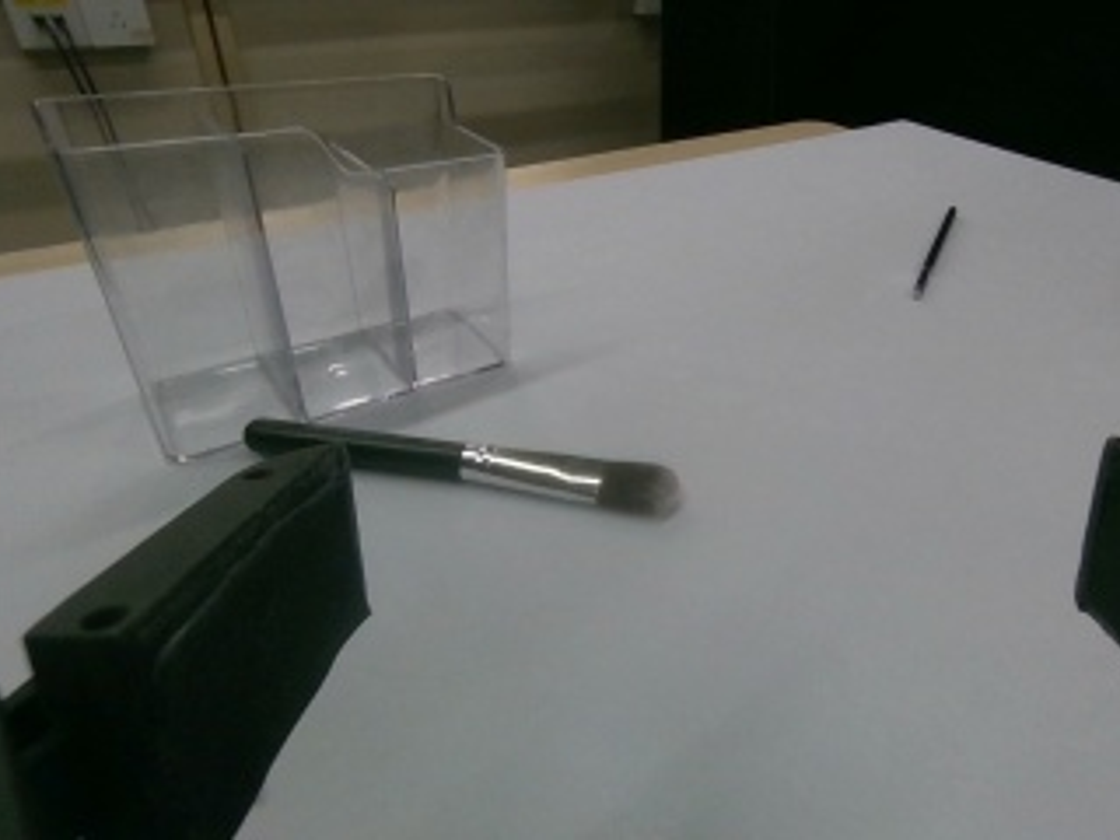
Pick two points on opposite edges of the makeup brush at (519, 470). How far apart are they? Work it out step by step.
Actual span ≈ 14.0 cm
Opposite edges: (246, 432), (675, 493)
Span in pixels = √((675 − 246)² + (493 − 432)²) = 433 px
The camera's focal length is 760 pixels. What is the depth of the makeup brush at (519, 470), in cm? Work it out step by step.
Distance = focal length × actual span / span in pixels = 760 × 14.0 / 433 = 24.6 cm
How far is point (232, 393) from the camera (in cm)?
24.0
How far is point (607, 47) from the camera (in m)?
1.747
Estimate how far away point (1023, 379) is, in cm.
32.5
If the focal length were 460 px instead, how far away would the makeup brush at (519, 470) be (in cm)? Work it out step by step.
Distance = focal length × actual span / span in pixels = 460 × 14.0 / 433 = 14.9 cm
